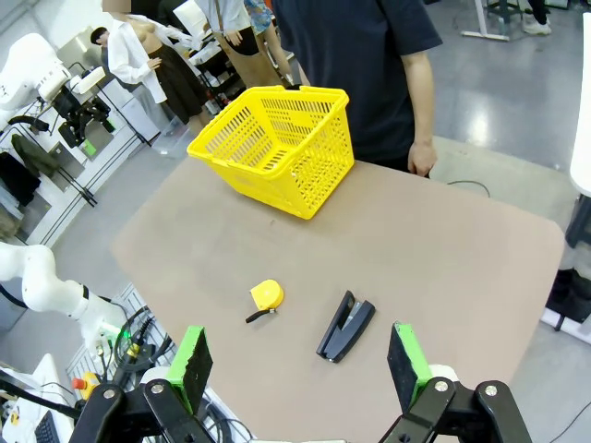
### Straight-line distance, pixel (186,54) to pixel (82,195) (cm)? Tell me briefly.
In the real scene, pixel (186,54) and pixel (82,195) are separated by 232 cm, point to point.

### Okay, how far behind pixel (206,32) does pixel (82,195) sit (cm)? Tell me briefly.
Measured from the camera, pixel (82,195) sits behind pixel (206,32) by 92 cm.

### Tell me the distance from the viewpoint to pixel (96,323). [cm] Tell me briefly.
Measured from the camera, pixel (96,323) is 91 cm away.

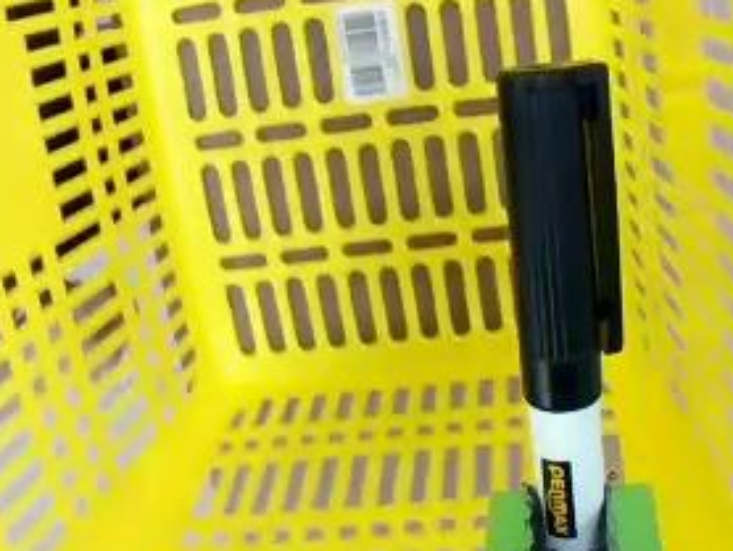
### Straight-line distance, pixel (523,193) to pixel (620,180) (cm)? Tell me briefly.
In the real scene, pixel (523,193) and pixel (620,180) are separated by 26 cm, point to point.

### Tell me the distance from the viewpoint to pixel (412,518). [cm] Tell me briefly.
Measured from the camera, pixel (412,518) is 34 cm away.

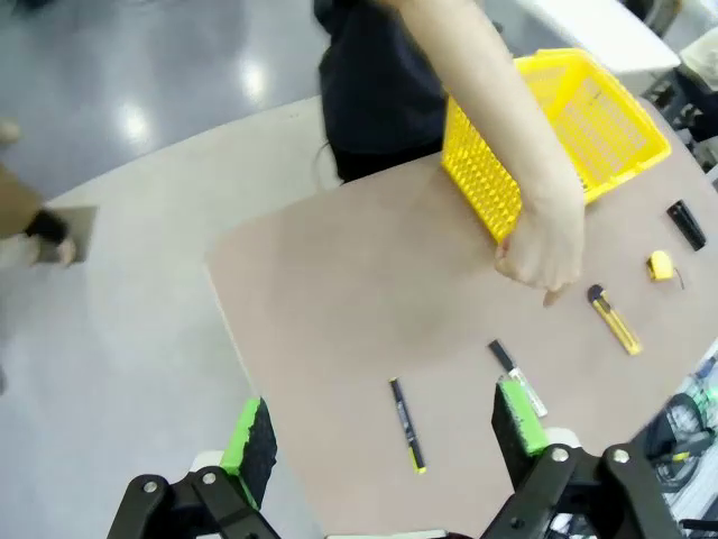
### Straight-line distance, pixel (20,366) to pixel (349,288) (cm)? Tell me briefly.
In the real scene, pixel (20,366) and pixel (349,288) are separated by 160 cm, point to point.

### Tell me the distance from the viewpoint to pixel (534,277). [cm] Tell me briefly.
Measured from the camera, pixel (534,277) is 37 cm away.

